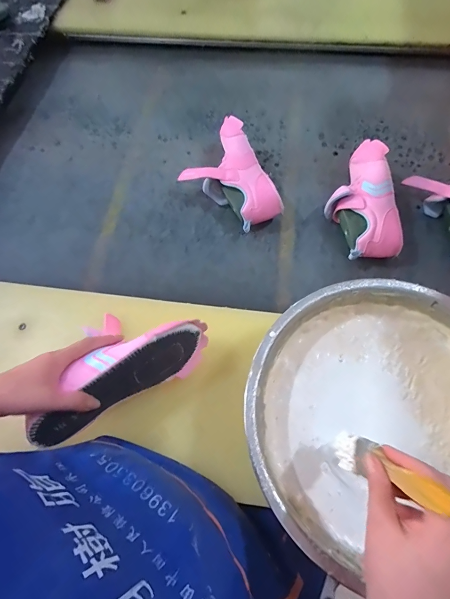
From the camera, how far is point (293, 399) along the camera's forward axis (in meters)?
0.43

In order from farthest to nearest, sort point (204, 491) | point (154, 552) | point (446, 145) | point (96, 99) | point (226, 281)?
point (96, 99) > point (446, 145) > point (226, 281) > point (204, 491) > point (154, 552)

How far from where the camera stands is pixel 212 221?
0.67m

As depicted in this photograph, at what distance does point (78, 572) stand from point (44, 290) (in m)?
0.45

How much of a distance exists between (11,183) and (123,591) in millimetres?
766

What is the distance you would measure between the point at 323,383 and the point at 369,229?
0.29 m

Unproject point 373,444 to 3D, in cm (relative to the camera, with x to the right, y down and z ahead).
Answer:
(14.3, 14.0, 31.8)

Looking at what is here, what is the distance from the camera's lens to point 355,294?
445mm

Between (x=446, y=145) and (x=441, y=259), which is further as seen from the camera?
(x=446, y=145)

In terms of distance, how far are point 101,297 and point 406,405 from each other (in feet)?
1.56

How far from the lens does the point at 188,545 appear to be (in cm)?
27.4

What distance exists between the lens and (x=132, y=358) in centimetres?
40.9

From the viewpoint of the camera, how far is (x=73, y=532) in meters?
0.21

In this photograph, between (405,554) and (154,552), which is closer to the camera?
(405,554)

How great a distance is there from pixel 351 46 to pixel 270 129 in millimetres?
371

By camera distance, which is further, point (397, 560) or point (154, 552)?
point (154, 552)

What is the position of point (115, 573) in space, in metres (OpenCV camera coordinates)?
(-0.070, 0.176, 0.211)

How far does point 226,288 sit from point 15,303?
350 mm

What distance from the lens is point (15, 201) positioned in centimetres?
68.3

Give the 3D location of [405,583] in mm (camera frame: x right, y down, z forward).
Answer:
(124, 195, 226)

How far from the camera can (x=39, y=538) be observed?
18.8 centimetres

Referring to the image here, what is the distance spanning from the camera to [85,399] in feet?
1.28

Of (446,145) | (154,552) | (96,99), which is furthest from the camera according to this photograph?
(96,99)
